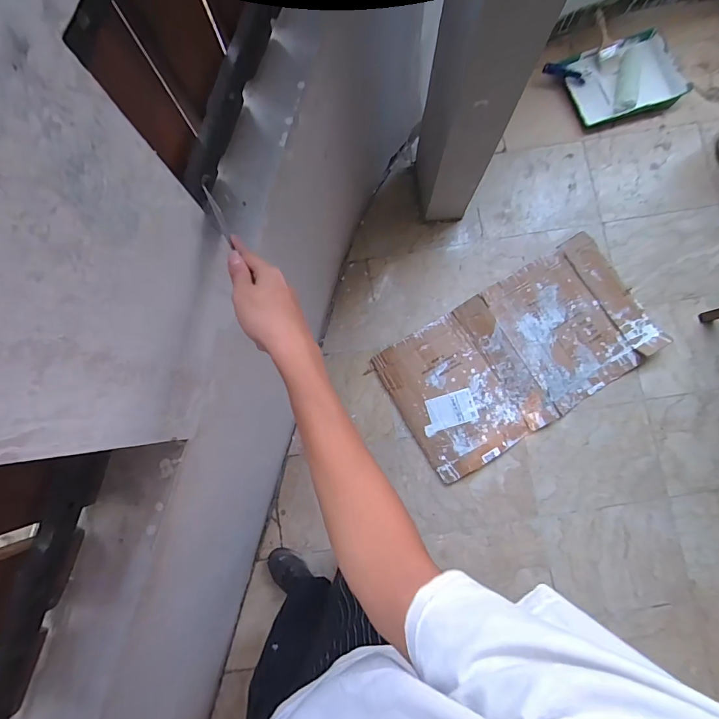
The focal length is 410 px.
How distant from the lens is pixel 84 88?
0.822 feet

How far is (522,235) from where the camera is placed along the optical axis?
4.536 ft

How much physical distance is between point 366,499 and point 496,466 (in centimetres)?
106.7

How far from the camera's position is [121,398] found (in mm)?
380

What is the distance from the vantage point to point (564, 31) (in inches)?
55.74

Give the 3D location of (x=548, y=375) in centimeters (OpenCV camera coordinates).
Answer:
(61.0, 5.1, 131.3)

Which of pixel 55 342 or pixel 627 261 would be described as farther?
pixel 627 261

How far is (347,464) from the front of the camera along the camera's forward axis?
0.35 meters

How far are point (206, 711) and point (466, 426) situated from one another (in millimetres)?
1136

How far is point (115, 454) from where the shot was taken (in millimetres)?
539

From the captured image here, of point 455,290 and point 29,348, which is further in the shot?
point 455,290

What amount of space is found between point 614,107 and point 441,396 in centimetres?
111.8

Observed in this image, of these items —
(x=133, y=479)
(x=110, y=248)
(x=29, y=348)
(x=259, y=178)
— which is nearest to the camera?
(x=29, y=348)

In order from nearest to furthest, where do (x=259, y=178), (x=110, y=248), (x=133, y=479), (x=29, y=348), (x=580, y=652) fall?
(x=580, y=652)
(x=29, y=348)
(x=110, y=248)
(x=133, y=479)
(x=259, y=178)

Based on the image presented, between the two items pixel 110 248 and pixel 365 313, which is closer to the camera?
pixel 110 248

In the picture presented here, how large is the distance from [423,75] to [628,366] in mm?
1080

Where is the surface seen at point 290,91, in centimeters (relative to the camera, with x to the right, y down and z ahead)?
(-10.3, -39.9, 60.6)

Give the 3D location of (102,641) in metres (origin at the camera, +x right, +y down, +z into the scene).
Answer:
(-0.327, 0.359, 0.518)

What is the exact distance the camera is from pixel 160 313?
400 millimetres

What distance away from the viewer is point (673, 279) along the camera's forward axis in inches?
52.26

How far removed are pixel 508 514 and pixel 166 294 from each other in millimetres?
1224

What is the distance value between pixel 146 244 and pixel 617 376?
1415mm

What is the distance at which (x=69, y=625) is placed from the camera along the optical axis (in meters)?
0.53
